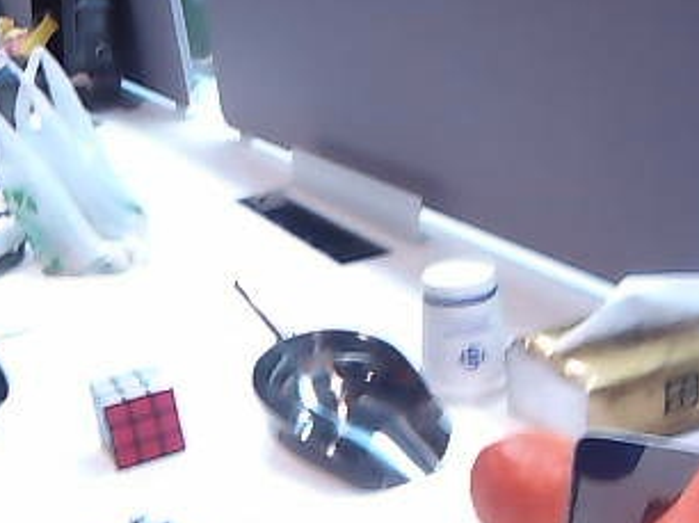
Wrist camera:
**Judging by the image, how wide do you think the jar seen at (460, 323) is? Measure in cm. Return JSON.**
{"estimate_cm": 6.1}

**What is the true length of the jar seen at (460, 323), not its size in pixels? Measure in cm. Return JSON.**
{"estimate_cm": 10.7}

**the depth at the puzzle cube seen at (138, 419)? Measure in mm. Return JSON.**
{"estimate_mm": 778}

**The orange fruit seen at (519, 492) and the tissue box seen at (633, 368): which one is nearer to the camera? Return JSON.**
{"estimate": "orange fruit"}

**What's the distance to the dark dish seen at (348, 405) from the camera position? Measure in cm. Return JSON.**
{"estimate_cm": 76.3}

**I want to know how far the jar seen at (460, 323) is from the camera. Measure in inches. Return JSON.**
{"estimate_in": 30.3}

